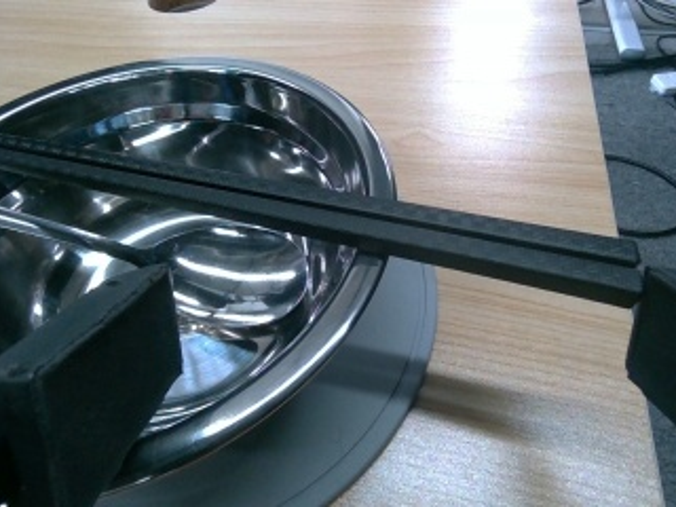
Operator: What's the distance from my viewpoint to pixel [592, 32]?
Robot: ~1459 mm.
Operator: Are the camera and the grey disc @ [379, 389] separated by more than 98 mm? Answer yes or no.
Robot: Yes.
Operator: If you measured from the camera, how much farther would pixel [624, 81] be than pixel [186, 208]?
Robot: ~1173 mm.
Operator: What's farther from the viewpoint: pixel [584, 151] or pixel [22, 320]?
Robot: Pixel [584, 151].
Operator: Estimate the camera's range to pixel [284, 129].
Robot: ~153 mm.
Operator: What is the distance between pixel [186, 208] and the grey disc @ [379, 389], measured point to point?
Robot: ~71 mm.
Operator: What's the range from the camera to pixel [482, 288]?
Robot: ~152 mm.
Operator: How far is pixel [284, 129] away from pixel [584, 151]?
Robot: ~127 mm.
